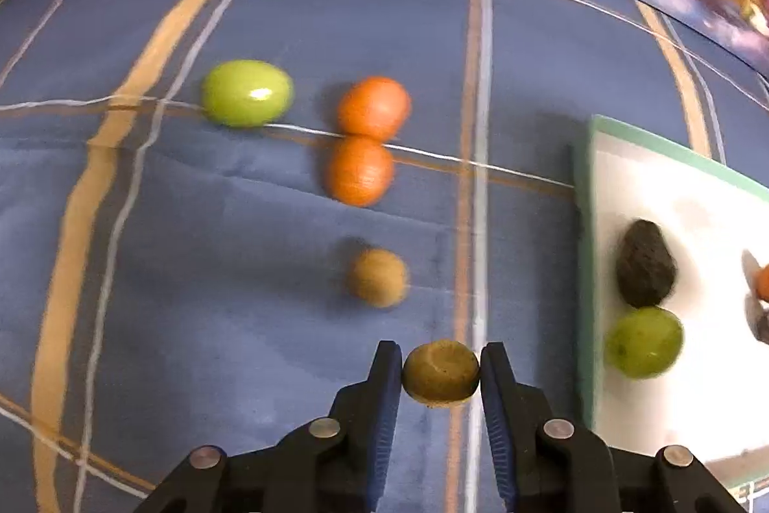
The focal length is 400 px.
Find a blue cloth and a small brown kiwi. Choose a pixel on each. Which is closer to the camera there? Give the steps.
Blue cloth: pixel (235, 310), depth ≈ 16.8 cm
Small brown kiwi: pixel (441, 373), depth ≈ 11.0 cm
Comparison: 11.0 < 16.8
Answer: small brown kiwi
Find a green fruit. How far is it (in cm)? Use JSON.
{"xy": [645, 341], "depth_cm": 17.2}
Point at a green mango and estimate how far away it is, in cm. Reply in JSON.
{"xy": [246, 94], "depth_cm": 17.8}
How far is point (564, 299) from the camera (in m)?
0.207
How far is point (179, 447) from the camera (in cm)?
13.9
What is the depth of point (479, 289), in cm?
19.9
